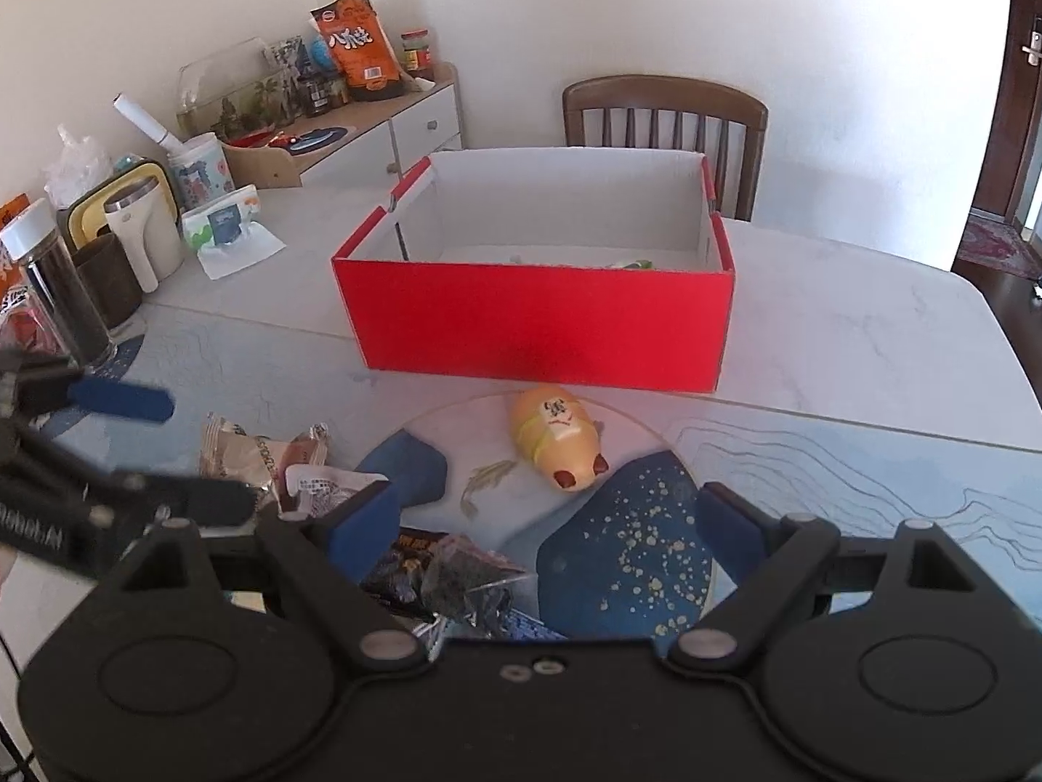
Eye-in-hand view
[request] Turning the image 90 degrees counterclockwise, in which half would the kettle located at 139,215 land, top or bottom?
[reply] Bottom.
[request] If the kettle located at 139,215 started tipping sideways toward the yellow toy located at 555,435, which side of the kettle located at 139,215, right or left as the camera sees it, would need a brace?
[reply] Right.
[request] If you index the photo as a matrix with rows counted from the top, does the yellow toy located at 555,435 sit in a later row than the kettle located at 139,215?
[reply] Yes.
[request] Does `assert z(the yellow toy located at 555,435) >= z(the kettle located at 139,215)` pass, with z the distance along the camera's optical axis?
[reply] No.
